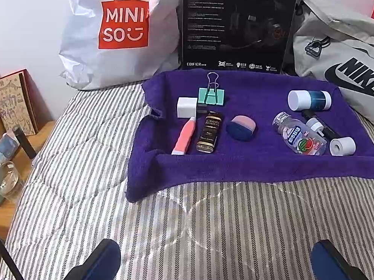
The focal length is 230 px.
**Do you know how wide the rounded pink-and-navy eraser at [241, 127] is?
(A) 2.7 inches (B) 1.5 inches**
(B) 1.5 inches

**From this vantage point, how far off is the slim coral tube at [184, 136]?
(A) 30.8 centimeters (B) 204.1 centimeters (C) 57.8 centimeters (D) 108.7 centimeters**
(A) 30.8 centimeters

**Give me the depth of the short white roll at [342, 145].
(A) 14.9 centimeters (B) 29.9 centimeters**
(B) 29.9 centimeters

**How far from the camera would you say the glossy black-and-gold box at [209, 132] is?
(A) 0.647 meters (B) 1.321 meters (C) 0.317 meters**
(C) 0.317 meters

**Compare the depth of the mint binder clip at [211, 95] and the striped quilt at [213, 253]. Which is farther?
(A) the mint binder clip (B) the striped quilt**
(A) the mint binder clip

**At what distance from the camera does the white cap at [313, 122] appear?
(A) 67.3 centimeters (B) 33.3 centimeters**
(B) 33.3 centimeters

